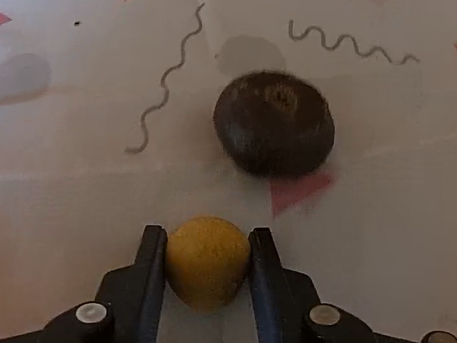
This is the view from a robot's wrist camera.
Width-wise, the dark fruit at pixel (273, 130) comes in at 1.7 in.
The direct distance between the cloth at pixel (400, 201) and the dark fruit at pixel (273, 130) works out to 2.4 in.
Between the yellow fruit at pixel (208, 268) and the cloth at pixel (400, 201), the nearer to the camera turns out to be the yellow fruit.
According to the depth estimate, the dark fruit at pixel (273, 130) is 5.1 in from the camera.
